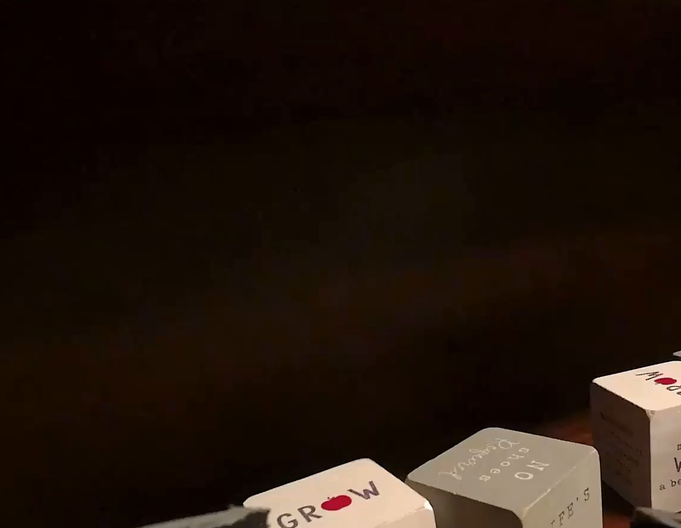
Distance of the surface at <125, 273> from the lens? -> Around 43.8 cm
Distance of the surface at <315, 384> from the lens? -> Around 48.1 cm
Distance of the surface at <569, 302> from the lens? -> Around 55.3 cm
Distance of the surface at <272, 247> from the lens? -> Around 46.8 cm
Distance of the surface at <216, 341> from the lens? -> Around 45.7 cm
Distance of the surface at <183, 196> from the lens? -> Around 44.7 cm
